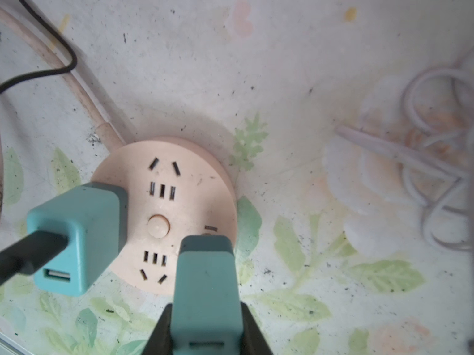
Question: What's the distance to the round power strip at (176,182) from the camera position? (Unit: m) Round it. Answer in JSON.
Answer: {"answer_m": 0.12}

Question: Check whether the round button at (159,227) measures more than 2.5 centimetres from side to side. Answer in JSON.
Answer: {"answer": false}

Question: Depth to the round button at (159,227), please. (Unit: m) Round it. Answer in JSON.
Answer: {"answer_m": 0.13}

